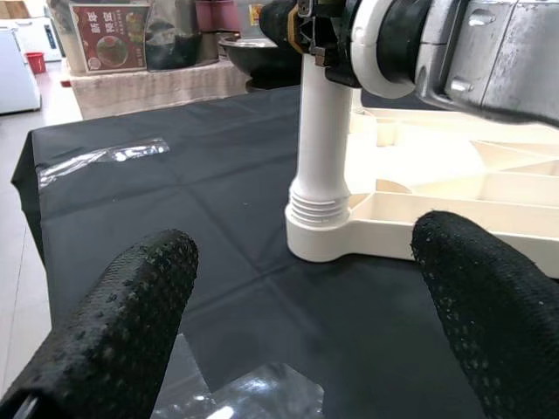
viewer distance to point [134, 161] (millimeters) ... 453
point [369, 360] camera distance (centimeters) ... 21.0
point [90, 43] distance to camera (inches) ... 39.2
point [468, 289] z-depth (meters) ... 0.075
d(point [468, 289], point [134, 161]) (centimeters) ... 44.9
